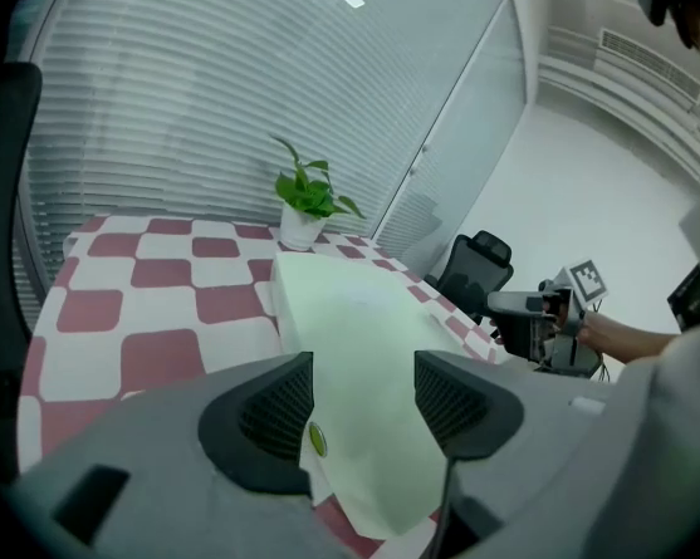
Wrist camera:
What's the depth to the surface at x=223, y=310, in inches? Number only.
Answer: 8.9
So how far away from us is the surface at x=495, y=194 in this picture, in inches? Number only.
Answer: 50.3
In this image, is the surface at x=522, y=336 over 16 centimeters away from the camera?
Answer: yes
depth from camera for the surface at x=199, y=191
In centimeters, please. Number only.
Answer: 34.4
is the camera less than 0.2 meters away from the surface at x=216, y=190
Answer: no
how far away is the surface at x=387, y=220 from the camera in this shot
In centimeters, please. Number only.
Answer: 79.8
